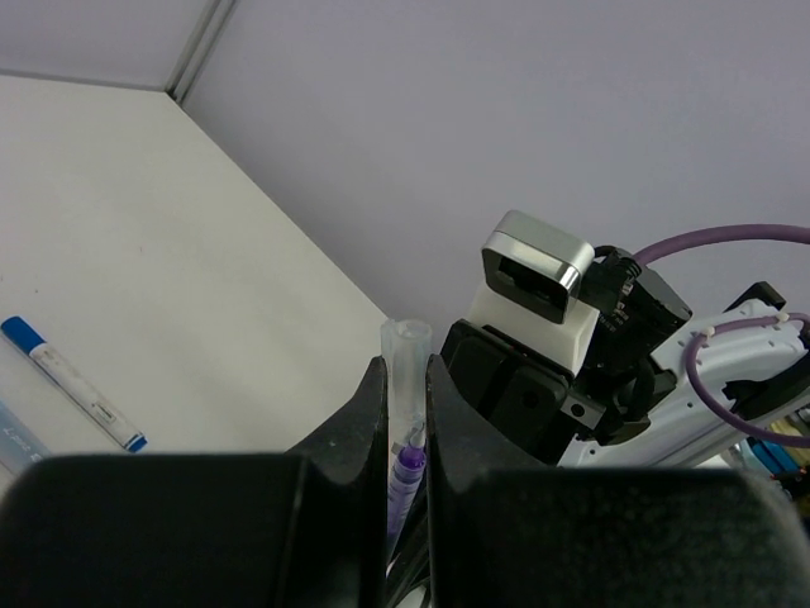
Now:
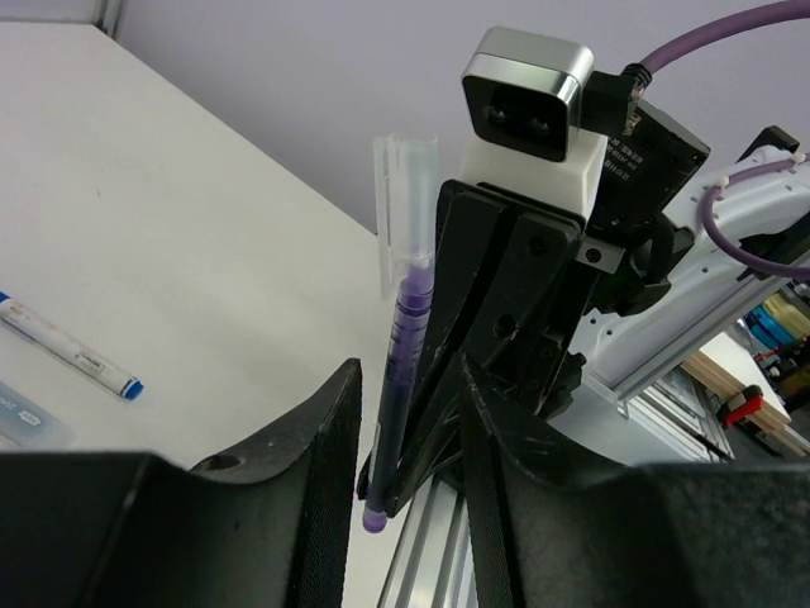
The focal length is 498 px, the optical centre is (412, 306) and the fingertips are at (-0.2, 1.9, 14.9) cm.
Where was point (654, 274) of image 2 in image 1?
[635, 411]
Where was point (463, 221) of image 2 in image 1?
[467, 365]
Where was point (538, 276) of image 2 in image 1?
[528, 425]
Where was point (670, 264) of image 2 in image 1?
[650, 403]
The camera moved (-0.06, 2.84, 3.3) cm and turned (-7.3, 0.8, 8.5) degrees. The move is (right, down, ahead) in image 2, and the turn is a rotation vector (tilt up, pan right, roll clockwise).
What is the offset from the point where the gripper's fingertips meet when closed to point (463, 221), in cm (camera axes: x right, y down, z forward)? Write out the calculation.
Match in image 1: (467, 365)
Lens distortion: small
Corrected for the turn = (467, 365) rotated by (7.3, -0.8, -8.5) degrees = (463, 293)
Parallax in y = 293 − 221 = 72 px
Pixels from centre = 293 − 306 = -13 px
Depth = (focal length × move down − pixels from centre × move ahead) / parallax = (498 × 2.84 − (-13) × 3.3) / 72 = (1414.32 − (-42.9)) / 72 = 1457.22 / 72 = 20.2 cm
Right of the camera = (x − centre x) × depth / focal length = (463 − 412) × 20.2 / 498 = 2.1 cm
Down from the camera = (y − centre y) × depth / focal length = (221 − 306) × 20.2 / 498 = -3.4 cm
Offset = (right, down, depth) − fingertips = (2.1, -3.4, 20.2) − (-0.2, 1.9, 14.9) = (2.3, -5.3, 5.3) cm
Between the fingers? no
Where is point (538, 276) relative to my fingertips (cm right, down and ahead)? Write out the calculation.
Match in image 1: (528, 425)
Lens distortion: small
Corrected for the turn = (528, 425) rotated by (7.3, -0.8, -8.5) degrees = (530, 342)
Parallax in y = 342 − 276 = 66 px
Pixels from centre = 342 − 306 = 36 px
Depth = (focal length × move down − pixels from centre × move ahead) / parallax = (498 × 2.84 − 36 × 3.3) / 66 = (1414.32 − 118.8) / 66 = 1295.52 / 66 = 19.6 cm
Right of the camera = (x − centre x) × depth / focal length = (538 − 412) × 19.6 / 498 = 5.0 cm
Down from the camera = (y − centre y) × depth / focal length = (276 − 306) × 19.6 / 498 = -1.2 cm
Offset = (right, down, depth) − fingertips = (5.0, -1.2, 19.6) − (-0.2, 1.9, 14.9) = (5.2, -3.1, 4.7) cm
Between the fingers? no
